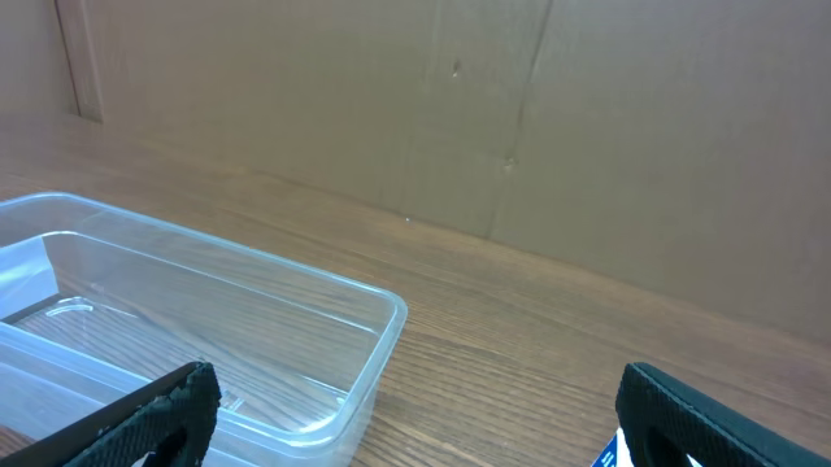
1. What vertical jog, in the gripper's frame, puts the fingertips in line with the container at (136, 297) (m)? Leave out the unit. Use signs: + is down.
+0.134
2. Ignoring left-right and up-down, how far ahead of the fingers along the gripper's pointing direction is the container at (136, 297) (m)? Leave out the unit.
0.236
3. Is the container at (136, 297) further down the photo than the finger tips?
no
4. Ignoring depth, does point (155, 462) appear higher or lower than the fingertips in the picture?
lower
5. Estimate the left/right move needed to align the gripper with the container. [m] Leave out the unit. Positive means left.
+0.243
